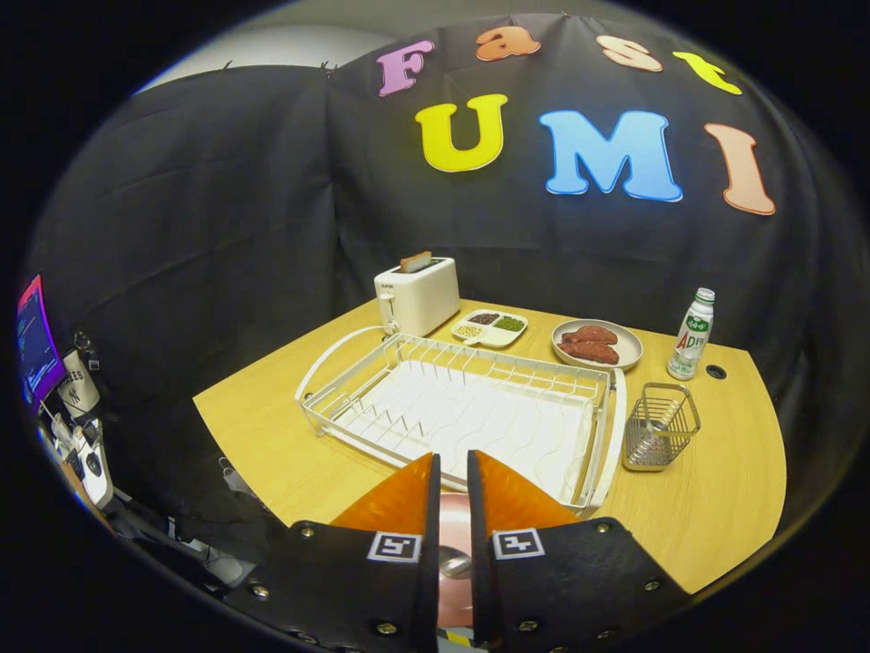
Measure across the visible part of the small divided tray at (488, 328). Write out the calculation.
Actual size ≈ 16.8 cm
Opposite edges: (454, 324), (523, 332)
Size in the image = sqrt((523 - 454)^2 + (332 - 324)^2) = 69 px
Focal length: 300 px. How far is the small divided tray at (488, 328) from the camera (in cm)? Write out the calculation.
Distance from the camera = focal length * actual size / size in the image = 300 * 16.8 / 69 = 73.0 cm
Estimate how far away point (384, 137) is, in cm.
76.7
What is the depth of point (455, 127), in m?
0.673
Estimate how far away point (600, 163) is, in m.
0.549
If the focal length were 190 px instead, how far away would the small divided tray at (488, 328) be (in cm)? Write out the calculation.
Distance from the camera = focal length * actual size / size in the image = 190 * 16.8 / 69 = 46.3 cm
